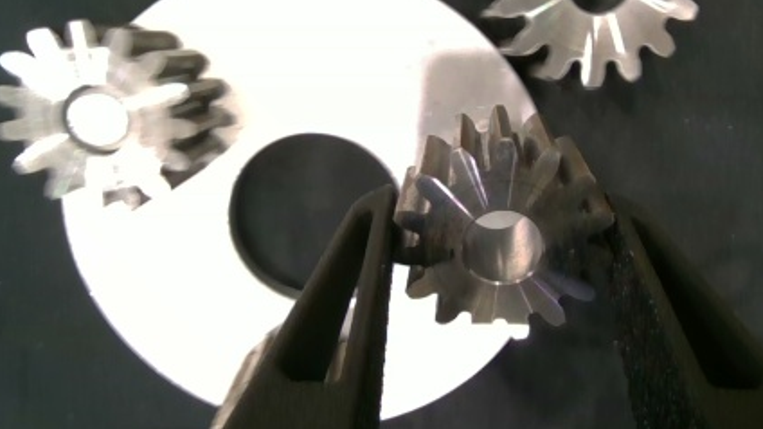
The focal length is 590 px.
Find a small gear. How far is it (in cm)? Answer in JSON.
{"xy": [502, 206], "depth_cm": 10.5}
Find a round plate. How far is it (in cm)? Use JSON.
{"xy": [350, 62], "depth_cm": 14.7}
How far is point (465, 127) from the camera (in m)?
0.12
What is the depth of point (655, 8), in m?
0.13
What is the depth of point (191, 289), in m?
0.17
